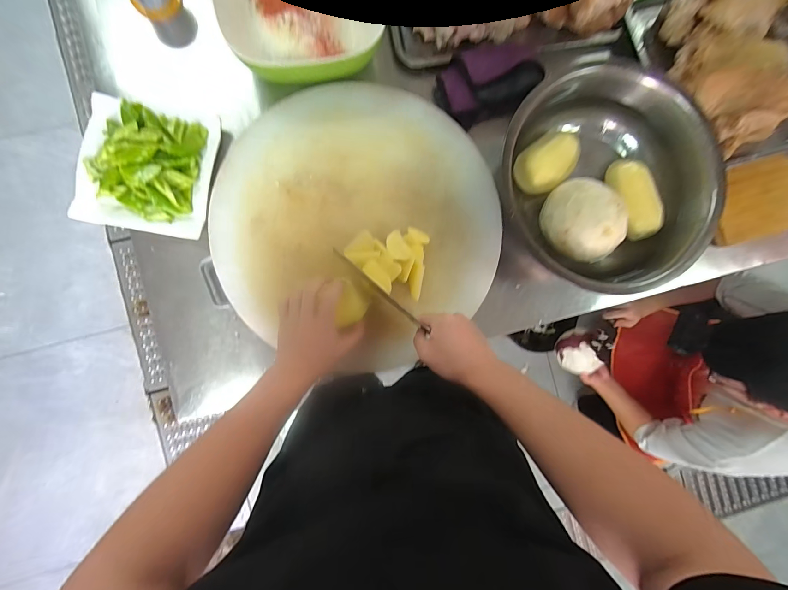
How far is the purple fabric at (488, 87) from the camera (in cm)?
58.9
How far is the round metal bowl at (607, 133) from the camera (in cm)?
55.7
